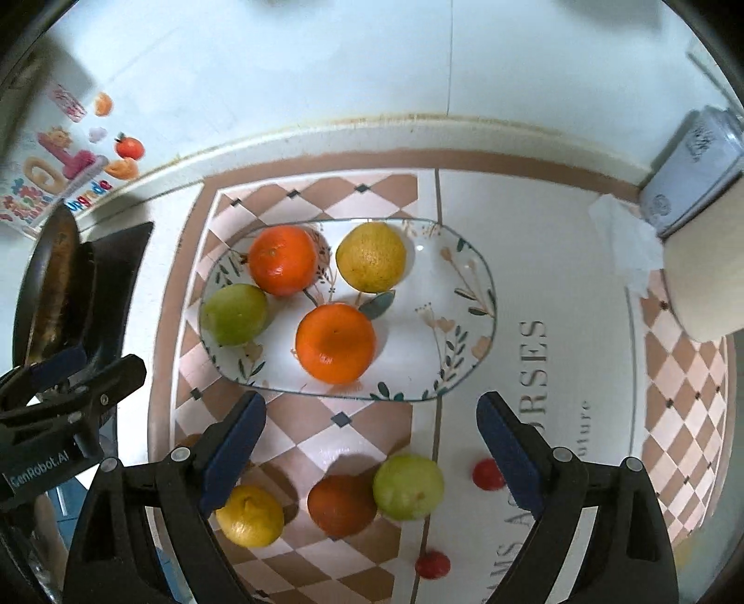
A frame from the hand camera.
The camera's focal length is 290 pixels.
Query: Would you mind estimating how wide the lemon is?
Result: about 5.7 cm
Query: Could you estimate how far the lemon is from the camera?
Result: about 21.2 cm
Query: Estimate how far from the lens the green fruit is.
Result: about 22.1 cm
